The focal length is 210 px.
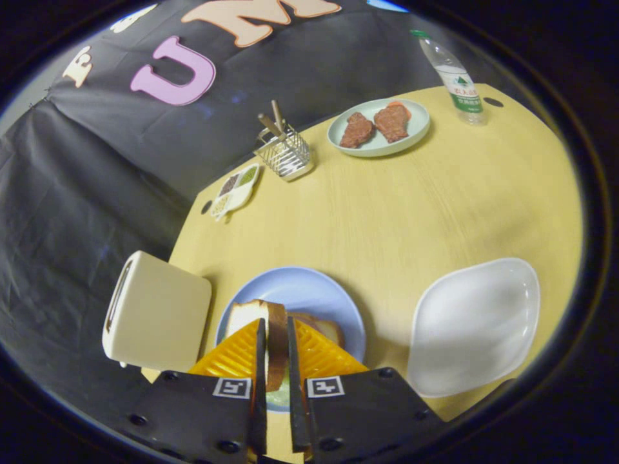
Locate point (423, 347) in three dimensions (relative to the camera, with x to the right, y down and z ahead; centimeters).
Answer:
(11.0, 11.7, 14.4)

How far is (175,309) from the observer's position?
10.27 inches

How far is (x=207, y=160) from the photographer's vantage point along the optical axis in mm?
709

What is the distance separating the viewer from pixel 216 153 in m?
0.689

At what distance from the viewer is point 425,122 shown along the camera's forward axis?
28.2cm

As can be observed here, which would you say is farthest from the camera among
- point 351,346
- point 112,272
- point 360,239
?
point 112,272

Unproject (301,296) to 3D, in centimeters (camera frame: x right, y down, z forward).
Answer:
(-0.8, 8.7, 23.9)

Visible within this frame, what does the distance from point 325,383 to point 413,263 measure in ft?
0.599

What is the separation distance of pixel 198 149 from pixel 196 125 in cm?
11.3

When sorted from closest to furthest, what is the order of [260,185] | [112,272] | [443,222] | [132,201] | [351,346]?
[351,346] → [443,222] → [260,185] → [112,272] → [132,201]

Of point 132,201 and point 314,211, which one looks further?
point 132,201

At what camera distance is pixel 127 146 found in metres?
0.569

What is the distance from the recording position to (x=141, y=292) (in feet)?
0.729

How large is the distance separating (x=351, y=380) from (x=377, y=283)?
164mm

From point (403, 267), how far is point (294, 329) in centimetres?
14.7

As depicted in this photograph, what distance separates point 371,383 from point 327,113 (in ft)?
2.291

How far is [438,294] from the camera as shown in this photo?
0.549ft

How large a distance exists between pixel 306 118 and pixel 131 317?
0.715 metres

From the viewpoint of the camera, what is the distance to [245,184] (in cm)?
48.2

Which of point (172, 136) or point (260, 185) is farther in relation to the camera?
point (172, 136)

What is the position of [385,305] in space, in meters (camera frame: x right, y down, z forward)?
(0.081, 0.085, 0.198)

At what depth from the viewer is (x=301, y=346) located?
0.101 meters

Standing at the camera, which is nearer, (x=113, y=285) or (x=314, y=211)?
(x=314, y=211)
